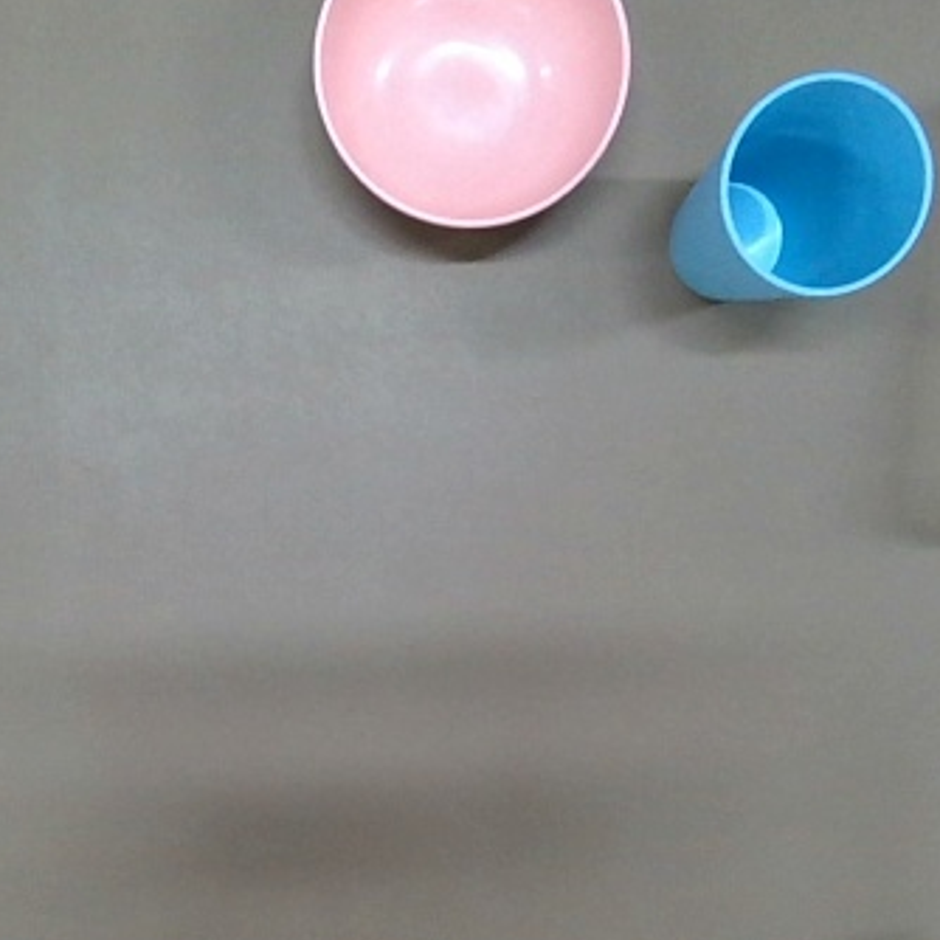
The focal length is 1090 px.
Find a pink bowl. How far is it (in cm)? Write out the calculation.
Location: (468, 60)
Edge pixels: (316, 87), (626, 87)
Size in the image = 626 − 316 = 310 px
Real size ≈ 13.3 cm
Distance = focal length × real size / size in the image = 1090 × 13.3 / 310 = 46.8 cm
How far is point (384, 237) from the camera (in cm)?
52.6
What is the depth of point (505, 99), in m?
0.501
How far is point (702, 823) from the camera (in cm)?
57.1
